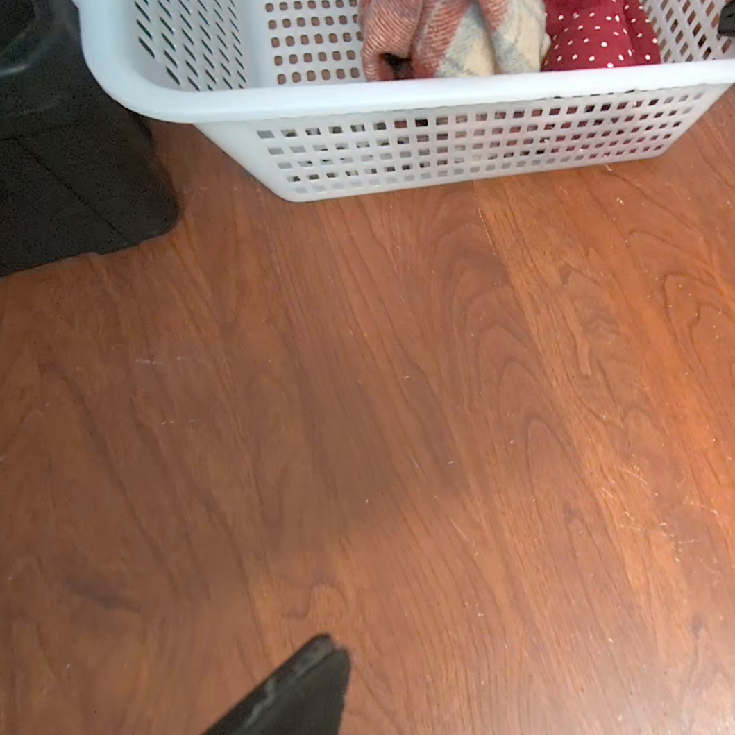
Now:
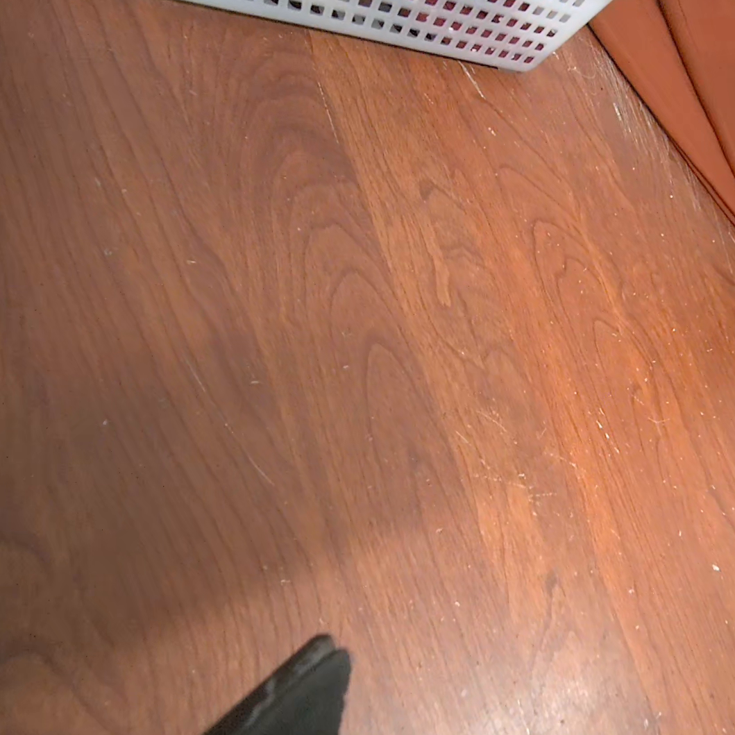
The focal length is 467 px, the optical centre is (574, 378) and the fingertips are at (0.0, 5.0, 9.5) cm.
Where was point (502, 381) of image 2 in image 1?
[641, 437]
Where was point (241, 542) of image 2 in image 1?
[450, 584]
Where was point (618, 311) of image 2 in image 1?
out of view
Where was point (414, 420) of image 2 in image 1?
[566, 481]
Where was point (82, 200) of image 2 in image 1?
[344, 347]
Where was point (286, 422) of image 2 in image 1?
[473, 491]
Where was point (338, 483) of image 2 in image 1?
[512, 537]
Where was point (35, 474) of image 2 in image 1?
[335, 538]
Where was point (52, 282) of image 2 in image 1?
[334, 409]
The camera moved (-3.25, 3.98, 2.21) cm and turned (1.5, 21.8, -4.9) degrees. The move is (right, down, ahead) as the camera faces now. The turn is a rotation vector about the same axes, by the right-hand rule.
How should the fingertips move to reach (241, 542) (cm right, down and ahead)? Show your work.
In image 1: (450, 584)
Lens distortion: small, but non-square pixels can throw off triangulation
Depth by eye ≈ 18.0 cm
Right of the camera ≈ -12.9 cm
Down from the camera ≈ 5.9 cm
From the fingertips = (right, down, depth) − fingertips = (-12.9, 5.9, 18.0) − (0.0, 5.0, 9.5) = (-12.9, 0.9, 8.5) cm
Between the fingers? no
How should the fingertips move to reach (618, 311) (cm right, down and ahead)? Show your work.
In image 1: out of view, so can't triangulate
Depth by eye ≈ 33.1 cm
Right of the camera ≈ 3.1 cm
Down from the camera ≈ -4.5 cm
From the fingertips = (right, down, depth) − fingertips = (3.1, -4.5, 33.1) − (0.0, 5.0, 9.5) = (3.1, -9.5, 23.6) cm
Between the fingers? no
